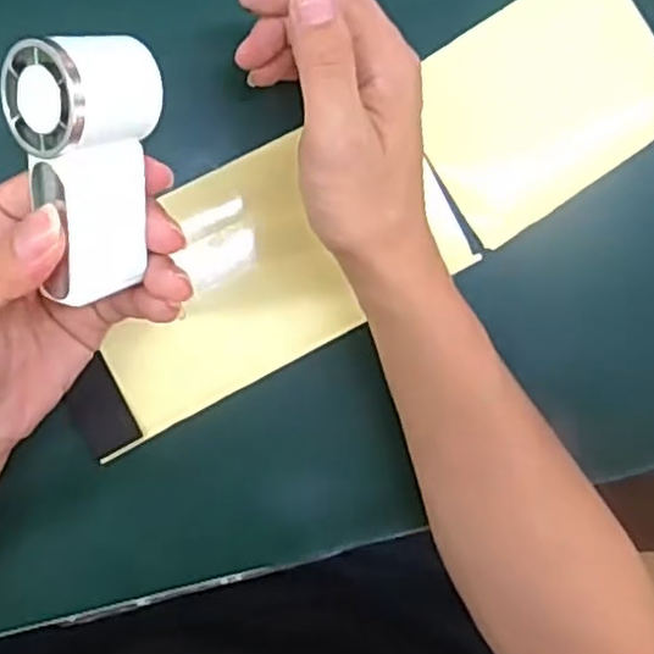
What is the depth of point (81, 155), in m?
0.269
